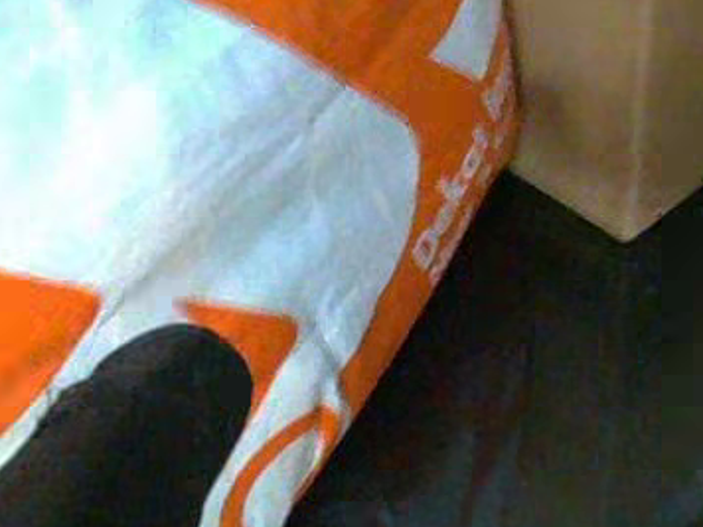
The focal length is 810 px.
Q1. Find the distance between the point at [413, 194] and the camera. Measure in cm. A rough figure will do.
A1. 28 cm

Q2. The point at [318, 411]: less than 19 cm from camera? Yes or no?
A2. No

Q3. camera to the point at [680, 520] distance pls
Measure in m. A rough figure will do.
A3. 0.27 m

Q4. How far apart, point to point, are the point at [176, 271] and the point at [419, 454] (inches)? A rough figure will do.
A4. 6 in

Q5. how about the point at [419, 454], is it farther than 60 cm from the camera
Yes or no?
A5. No

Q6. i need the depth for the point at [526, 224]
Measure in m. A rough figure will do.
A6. 0.37 m

